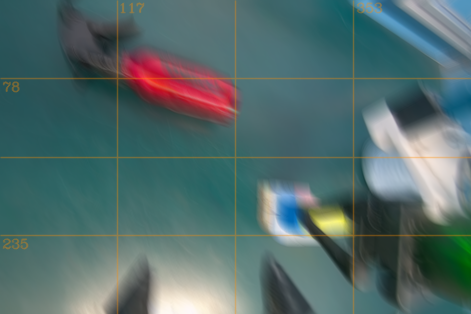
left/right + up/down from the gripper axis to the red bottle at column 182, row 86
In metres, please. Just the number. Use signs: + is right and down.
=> (-0.024, -0.042)
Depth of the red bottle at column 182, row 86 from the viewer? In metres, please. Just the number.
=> 0.218
